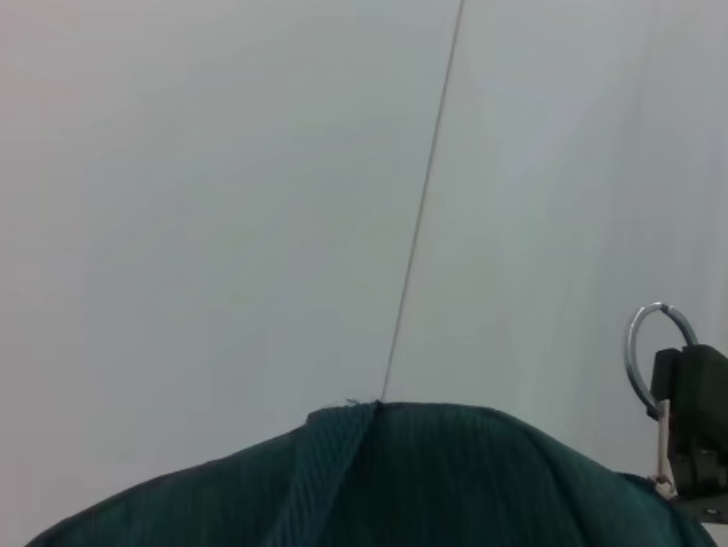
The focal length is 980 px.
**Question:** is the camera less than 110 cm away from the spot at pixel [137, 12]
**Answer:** Yes

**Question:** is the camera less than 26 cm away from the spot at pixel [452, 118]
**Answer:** No

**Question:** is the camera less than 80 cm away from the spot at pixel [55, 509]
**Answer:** Yes

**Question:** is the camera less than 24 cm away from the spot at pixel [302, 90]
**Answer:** No

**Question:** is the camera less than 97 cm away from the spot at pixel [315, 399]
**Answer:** Yes

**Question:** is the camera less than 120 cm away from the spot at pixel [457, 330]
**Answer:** Yes

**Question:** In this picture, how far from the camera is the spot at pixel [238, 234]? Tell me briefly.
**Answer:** Estimated at 51.3 cm.

